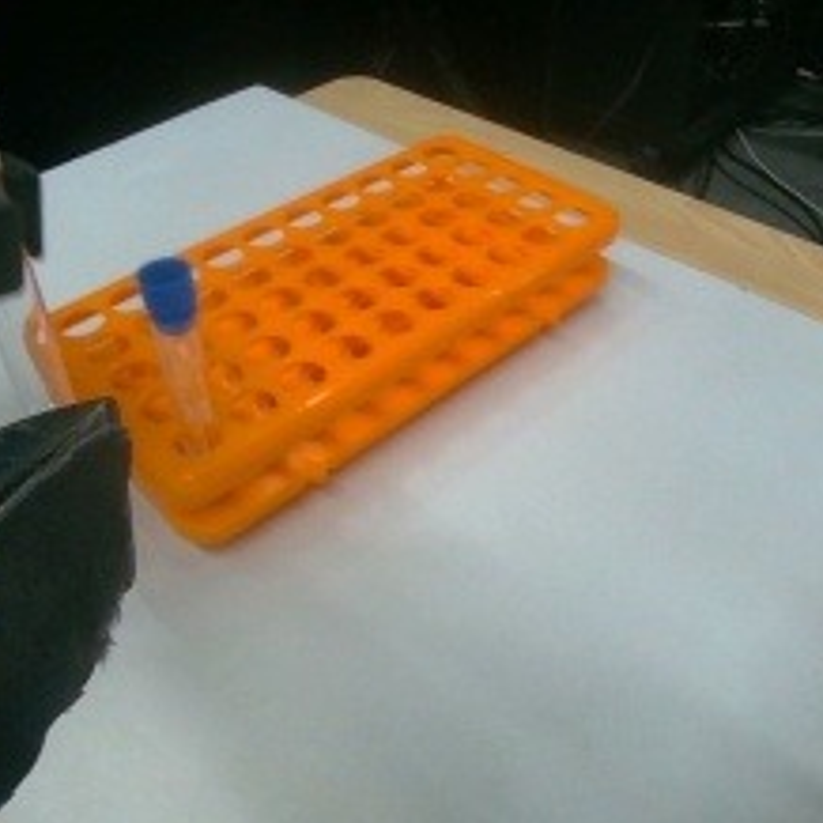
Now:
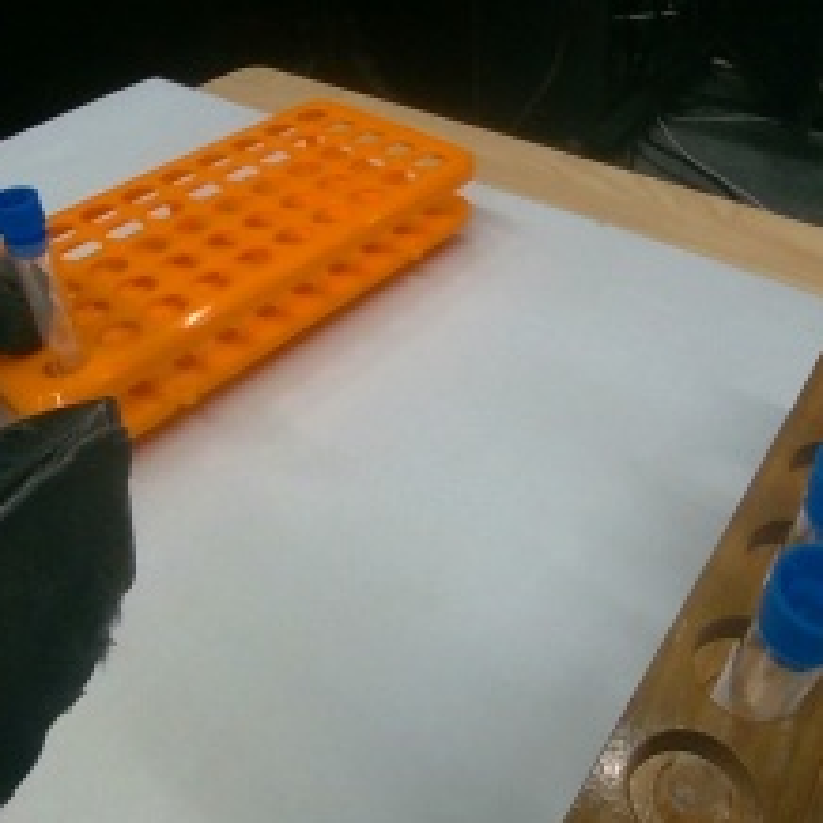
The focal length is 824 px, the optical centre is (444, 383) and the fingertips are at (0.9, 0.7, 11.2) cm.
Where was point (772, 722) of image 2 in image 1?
out of view
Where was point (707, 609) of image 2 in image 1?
out of view
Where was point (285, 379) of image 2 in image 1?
[414, 454]
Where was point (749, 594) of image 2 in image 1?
out of view
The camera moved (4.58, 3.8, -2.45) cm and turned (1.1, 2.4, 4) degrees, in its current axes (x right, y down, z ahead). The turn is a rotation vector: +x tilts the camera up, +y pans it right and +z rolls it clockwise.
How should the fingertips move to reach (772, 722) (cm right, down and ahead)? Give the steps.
Same point in image 1: out of view, so can't triangulate
Depth: about 15.4 cm
Right of the camera = (x - centre x) * depth / focal length = (772 - 444) * 15.4 / 824 = 6.1 cm
Down from the camera = (y - centre y) * depth / focal length = (722 - 383) * 15.4 / 824 = 6.3 cm
From the fingertips = (right, down, depth) - fingertips = (6.1, 6.3, 15.4) - (0.9, 0.7, 11.2) = (5.2, 5.6, 4.2) cm
Would closing now pinch that exact spot? no
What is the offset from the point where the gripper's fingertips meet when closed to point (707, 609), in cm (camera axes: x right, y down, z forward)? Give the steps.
Same point in image 1: out of view, so can't triangulate
Depth: about 17.3 cm
Right of the camera = (x - centre x) * depth / focal length = (707 - 444) * 17.3 / 824 = 5.5 cm
Down from the camera = (y - centre y) * depth / focal length = (609 - 383) * 17.3 / 824 = 4.7 cm
From the fingertips = (right, down, depth) - fingertips = (5.5, 4.7, 17.3) - (0.9, 0.7, 11.2) = (4.6, 4.0, 6.1) cm
Would closing now pinch that exact spot? no
